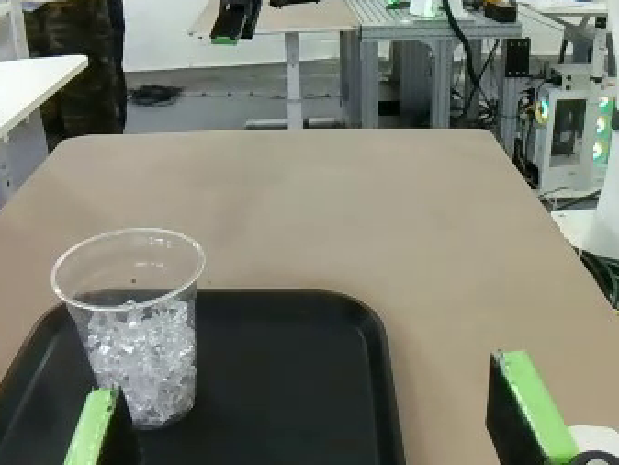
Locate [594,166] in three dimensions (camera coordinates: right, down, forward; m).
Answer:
(1.135, -0.247, 2.482)

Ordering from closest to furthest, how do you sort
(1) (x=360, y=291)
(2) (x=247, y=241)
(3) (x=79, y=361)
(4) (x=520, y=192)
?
(3) (x=79, y=361) → (1) (x=360, y=291) → (2) (x=247, y=241) → (4) (x=520, y=192)

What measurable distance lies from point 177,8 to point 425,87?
1768mm

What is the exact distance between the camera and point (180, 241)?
0.405m

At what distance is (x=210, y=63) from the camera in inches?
152.59

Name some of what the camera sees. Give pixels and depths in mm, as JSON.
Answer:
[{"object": "cup", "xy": [131, 322], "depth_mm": 362}, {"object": "tray", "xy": [265, 456], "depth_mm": 391}]

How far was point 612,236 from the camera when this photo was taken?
0.749 meters

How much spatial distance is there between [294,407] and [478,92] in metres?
2.133

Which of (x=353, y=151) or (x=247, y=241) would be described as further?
(x=353, y=151)

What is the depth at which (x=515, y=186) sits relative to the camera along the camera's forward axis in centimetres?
71.8

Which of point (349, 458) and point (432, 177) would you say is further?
point (432, 177)

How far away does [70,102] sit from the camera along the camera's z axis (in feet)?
7.275

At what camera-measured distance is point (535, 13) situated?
2309 millimetres

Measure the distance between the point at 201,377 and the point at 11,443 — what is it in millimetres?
139

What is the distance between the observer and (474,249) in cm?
60.2

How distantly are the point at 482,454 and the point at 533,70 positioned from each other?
226.0 cm

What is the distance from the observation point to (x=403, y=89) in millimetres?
2876

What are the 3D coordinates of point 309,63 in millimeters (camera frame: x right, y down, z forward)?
(1, -943, 3645)
